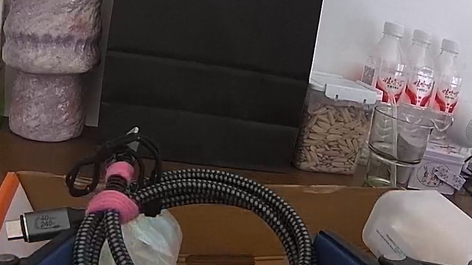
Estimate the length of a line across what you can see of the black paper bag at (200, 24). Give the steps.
True size: about 24.8 cm
Endpoints: (113, 9), (314, 44)
Size in pixels = sqrt((314 - 113)^2 + (44 - 9)^2) = 204 px
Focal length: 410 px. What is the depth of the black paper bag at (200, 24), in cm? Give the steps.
Distance from the camera = focal length * true size / size in pixels = 410 * 24.8 / 204 = 49.8 cm
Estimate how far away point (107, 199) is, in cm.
15.0
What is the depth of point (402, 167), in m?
0.509
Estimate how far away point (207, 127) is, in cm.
51.8
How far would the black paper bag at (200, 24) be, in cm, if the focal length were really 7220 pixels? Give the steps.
Distance from the camera = focal length * true size / size in pixels = 7220 * 24.8 / 204 = 877.7 cm
